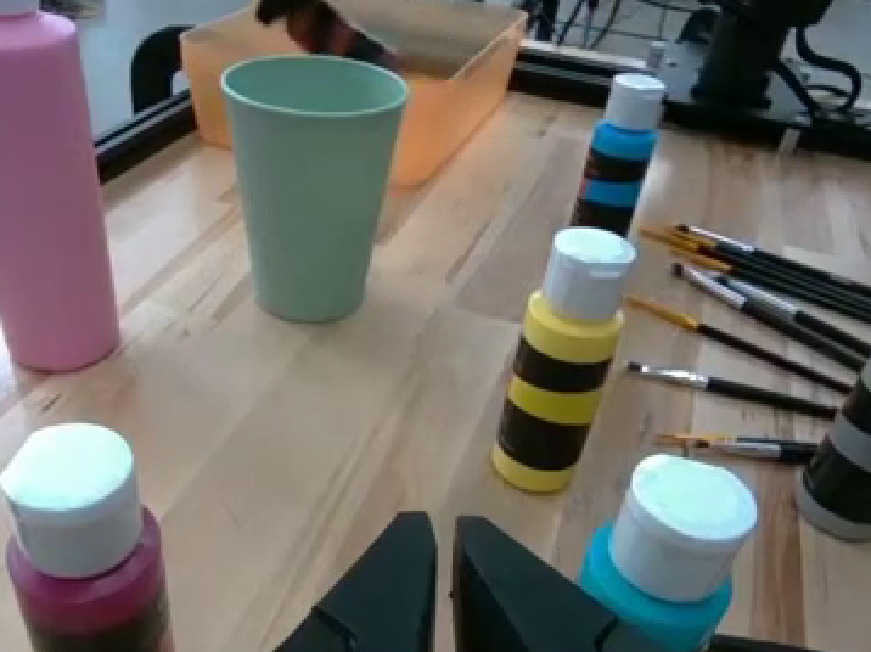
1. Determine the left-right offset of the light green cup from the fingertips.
left 0.04 metres
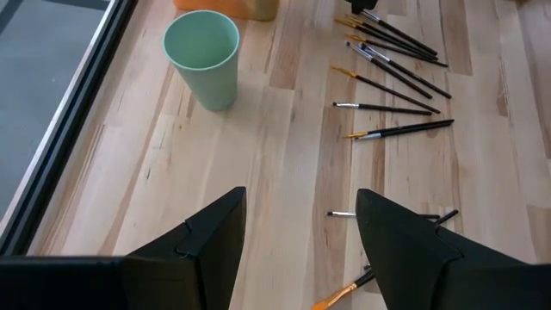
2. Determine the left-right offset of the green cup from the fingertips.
left 0.10 metres
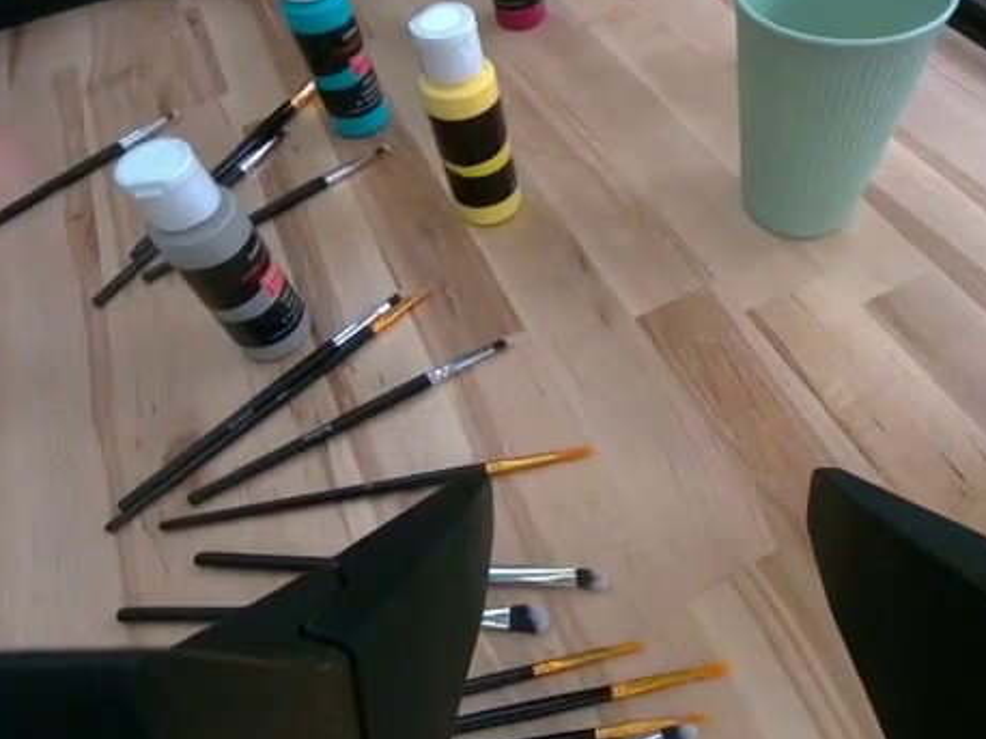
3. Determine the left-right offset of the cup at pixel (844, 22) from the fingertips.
right 0.10 metres
